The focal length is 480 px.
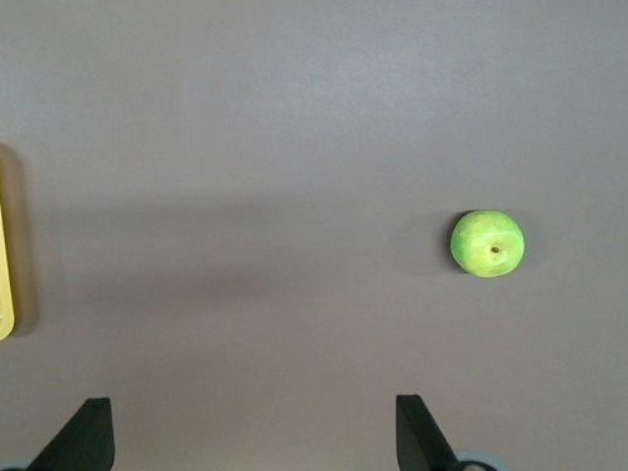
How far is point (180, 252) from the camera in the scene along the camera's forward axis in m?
0.623

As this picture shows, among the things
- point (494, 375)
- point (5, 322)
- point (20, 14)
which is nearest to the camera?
point (20, 14)

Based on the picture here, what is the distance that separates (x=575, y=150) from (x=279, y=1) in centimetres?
40.7

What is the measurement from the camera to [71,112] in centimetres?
58.1

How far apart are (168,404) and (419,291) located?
38.2cm

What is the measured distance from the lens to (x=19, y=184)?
1.957 ft

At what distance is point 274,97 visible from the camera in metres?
0.587

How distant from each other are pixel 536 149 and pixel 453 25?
18.5 cm

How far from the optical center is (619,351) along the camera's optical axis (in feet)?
2.203

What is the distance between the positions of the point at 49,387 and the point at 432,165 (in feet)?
1.982

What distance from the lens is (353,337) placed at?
65.5cm

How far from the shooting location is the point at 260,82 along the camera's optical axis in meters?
0.583

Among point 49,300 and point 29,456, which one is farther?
point 29,456

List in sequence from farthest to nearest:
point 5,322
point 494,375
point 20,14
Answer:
point 494,375 → point 5,322 → point 20,14

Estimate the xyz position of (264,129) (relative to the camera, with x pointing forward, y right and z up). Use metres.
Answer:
(0.595, -0.062, 0.131)

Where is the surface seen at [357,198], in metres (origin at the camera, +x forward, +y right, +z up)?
(0.616, 0.055, 0.047)

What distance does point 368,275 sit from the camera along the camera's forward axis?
2.093 ft

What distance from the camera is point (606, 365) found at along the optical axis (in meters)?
0.675

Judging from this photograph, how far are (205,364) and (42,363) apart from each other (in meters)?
0.229

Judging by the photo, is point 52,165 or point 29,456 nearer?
point 52,165

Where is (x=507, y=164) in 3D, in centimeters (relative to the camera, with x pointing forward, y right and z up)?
(61.4, 24.2, 8.9)

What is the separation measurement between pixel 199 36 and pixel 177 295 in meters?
0.330

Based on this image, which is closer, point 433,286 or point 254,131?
point 254,131
